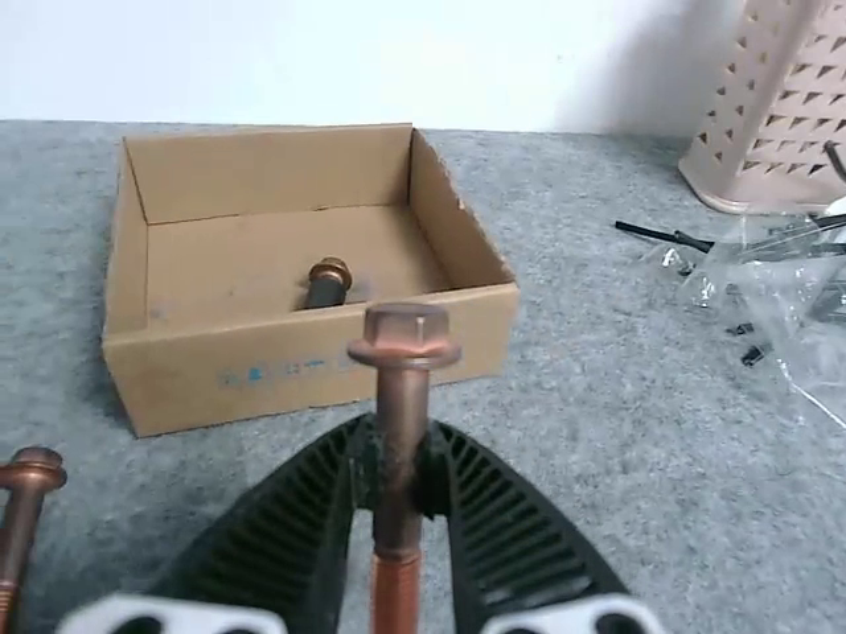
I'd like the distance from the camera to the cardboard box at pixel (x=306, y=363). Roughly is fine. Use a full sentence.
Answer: The depth of the cardboard box at pixel (x=306, y=363) is 23 centimetres.
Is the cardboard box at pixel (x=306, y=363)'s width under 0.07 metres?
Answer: No.
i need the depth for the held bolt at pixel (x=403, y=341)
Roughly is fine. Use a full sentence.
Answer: The distance between the lens and the held bolt at pixel (x=403, y=341) is 11 centimetres.
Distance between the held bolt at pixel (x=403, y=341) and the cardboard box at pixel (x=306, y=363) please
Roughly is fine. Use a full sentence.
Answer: The Euclidean distance from the held bolt at pixel (x=403, y=341) to the cardboard box at pixel (x=306, y=363) measures 12 centimetres.
